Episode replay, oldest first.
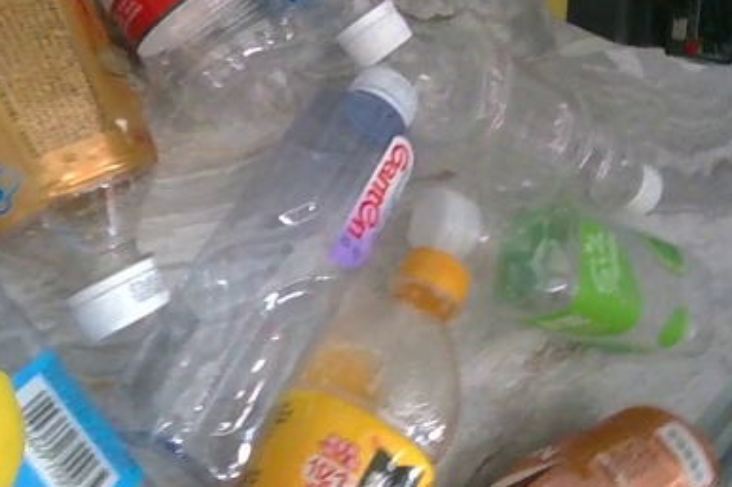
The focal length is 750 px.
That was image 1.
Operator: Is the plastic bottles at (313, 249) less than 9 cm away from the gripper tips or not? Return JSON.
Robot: {"result": false}
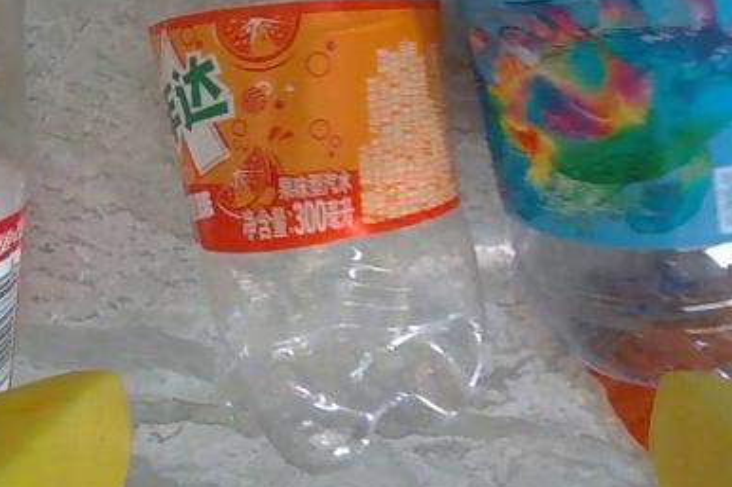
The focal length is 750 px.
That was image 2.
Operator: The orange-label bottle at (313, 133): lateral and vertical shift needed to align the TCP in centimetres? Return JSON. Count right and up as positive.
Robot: {"right_cm": -1.3, "up_cm": 1.8}
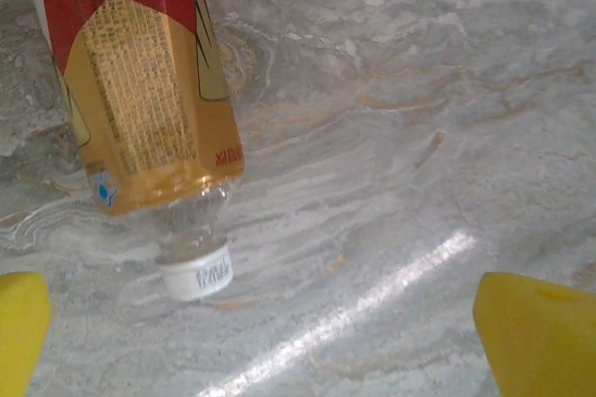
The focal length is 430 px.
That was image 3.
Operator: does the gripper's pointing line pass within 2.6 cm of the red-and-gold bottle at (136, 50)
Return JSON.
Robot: {"result": false}
